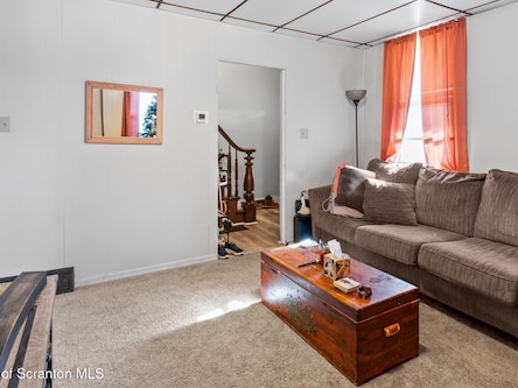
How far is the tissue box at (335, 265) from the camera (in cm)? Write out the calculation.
Edges: (323, 266), (350, 266)
Real span ~ 15.7 cm
Span in pixels = 350 - 323 = 27 px
Focal length ~ 340 px
Depth = focal length * real span / span in pixels = 340 * 15.7 / 27 = 197.7 cm
